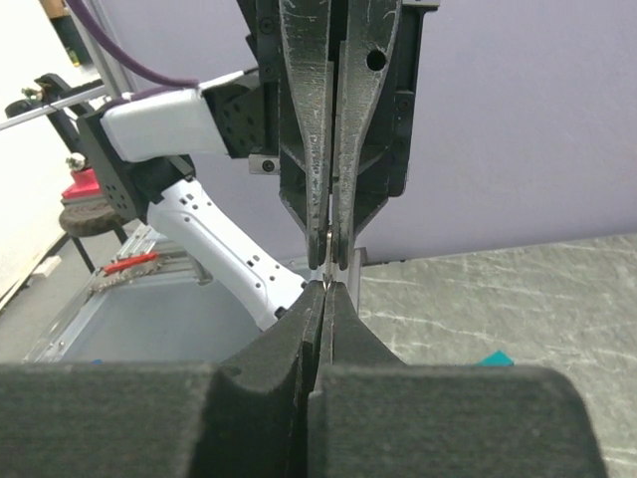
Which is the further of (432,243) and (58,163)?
(58,163)

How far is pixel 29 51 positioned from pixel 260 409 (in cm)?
368.0

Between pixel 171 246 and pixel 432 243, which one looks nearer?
pixel 432 243

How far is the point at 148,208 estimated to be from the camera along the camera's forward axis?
489 millimetres

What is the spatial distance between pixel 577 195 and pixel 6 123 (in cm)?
96.6

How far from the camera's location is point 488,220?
0.737 metres

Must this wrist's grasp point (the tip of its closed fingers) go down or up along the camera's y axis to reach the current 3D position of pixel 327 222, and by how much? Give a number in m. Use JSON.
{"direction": "up", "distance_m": 0.023}

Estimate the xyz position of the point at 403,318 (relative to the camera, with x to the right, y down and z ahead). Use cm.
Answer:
(12.8, 11.9, 64.3)

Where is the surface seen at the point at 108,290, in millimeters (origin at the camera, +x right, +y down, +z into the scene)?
(-420, 103, 891)

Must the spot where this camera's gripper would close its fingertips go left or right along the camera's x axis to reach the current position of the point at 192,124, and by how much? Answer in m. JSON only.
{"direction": "left", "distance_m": 0.107}

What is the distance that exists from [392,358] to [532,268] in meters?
0.670

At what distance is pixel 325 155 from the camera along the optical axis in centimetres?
14.9

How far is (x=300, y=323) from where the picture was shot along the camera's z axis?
10.3 cm

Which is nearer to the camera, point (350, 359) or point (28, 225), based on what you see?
point (350, 359)

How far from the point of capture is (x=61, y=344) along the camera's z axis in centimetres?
78.0

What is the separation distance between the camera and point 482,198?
71.5cm

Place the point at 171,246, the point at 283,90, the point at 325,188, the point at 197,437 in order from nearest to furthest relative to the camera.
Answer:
1. the point at 197,437
2. the point at 325,188
3. the point at 283,90
4. the point at 171,246

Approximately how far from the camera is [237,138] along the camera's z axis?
0.328 meters

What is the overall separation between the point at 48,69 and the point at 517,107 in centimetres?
340.2

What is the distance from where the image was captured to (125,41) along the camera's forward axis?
0.628 meters

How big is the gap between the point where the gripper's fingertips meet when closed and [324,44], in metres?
0.094

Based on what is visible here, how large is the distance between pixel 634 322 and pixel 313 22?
591 millimetres

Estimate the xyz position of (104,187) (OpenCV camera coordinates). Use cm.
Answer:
(-24.1, -5.8, 49.8)

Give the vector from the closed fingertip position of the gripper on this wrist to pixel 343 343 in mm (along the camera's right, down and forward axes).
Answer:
(2, 3, -60)

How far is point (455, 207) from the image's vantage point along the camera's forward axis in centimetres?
73.0

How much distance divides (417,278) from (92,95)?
0.671 metres

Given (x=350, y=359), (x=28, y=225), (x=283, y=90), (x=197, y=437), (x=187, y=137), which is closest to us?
(x=197, y=437)
